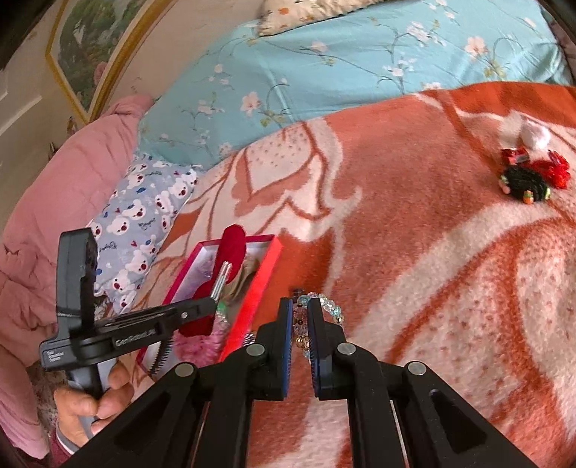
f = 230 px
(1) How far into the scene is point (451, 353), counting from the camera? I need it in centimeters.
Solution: Looks like 12.9 centimeters.
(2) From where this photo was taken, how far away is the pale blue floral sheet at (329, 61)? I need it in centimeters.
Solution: Approximately 40.8 centimeters.
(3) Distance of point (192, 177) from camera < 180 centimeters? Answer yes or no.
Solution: yes
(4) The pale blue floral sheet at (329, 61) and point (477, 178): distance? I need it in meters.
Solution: I'd say 0.398 meters.
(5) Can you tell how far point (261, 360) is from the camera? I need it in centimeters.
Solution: Its depth is about 7.0 centimeters.
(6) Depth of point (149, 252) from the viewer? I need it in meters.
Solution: Roughly 0.615 meters from the viewpoint.
